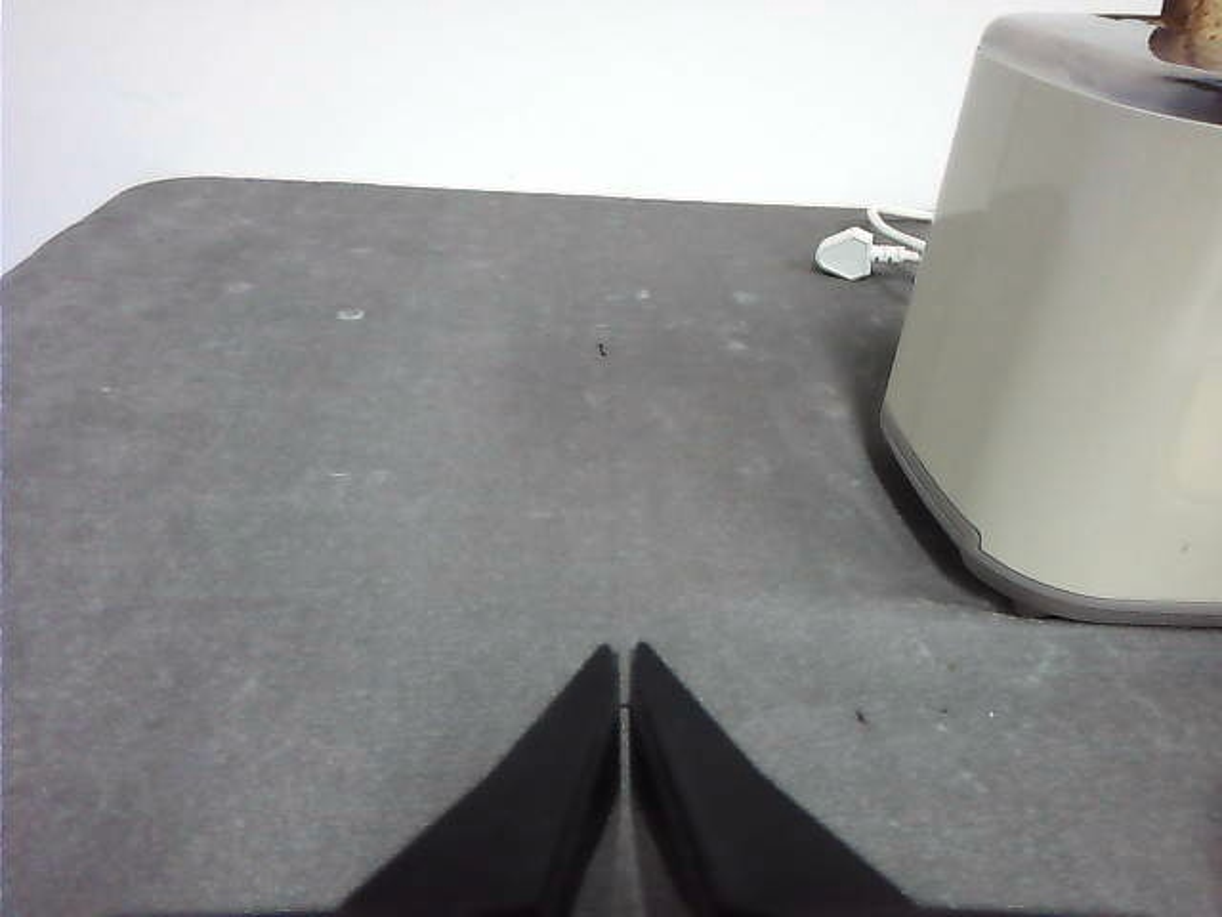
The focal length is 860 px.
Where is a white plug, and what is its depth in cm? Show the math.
Pixel: (846, 256)
Endpoints: (858, 227), (871, 271)
Span in the image = √((871 - 858)² + (271 - 227)²) = 46 px
Physical span ≈ 3.1 cm
Distance from the camera = focal length × physical span / span in the image = 860 × 3.1 / 46 = 58.0 cm
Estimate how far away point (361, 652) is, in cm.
28.1
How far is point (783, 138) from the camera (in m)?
0.71
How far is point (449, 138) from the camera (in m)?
0.68
